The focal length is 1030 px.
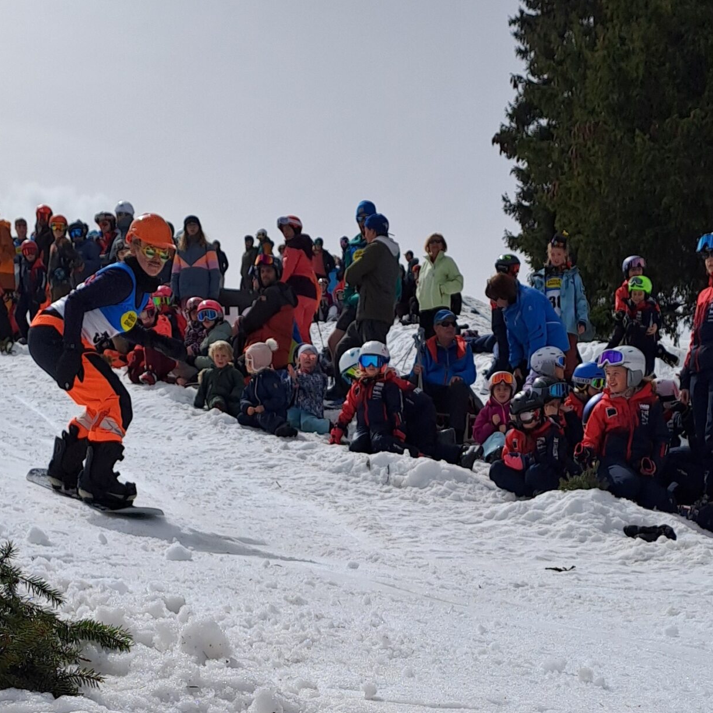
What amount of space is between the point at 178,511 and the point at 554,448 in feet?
10.8

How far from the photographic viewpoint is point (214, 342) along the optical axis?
12.9 m

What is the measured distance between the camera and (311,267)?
12.5 m

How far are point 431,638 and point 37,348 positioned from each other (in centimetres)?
382

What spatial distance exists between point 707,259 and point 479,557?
3641 millimetres

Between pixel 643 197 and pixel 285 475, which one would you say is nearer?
pixel 285 475

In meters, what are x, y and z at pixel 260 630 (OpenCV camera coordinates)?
(-0.40, 1.13, 4.23)

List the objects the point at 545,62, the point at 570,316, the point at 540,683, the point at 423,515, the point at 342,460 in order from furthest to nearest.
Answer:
the point at 545,62 → the point at 570,316 → the point at 342,460 → the point at 423,515 → the point at 540,683

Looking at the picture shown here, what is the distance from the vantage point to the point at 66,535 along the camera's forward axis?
5.82m

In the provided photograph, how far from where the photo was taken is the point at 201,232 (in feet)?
47.3

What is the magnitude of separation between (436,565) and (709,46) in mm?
11874

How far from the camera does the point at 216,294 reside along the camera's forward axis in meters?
14.5

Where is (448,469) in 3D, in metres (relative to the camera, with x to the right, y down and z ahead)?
(0.82, 1.00, 9.16)

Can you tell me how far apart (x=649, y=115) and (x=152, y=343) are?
11880 mm

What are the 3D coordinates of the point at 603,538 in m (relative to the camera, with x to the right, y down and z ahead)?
(1.78, 1.32, 7.39)

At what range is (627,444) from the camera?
8.57 meters

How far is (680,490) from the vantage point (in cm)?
885

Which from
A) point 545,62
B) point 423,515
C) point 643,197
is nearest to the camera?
point 423,515

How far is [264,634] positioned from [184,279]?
34.8 feet

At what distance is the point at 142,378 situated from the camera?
43.4 feet

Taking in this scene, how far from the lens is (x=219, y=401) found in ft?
38.8

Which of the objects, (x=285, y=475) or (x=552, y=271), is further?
(x=552, y=271)

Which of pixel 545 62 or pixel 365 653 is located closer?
pixel 365 653
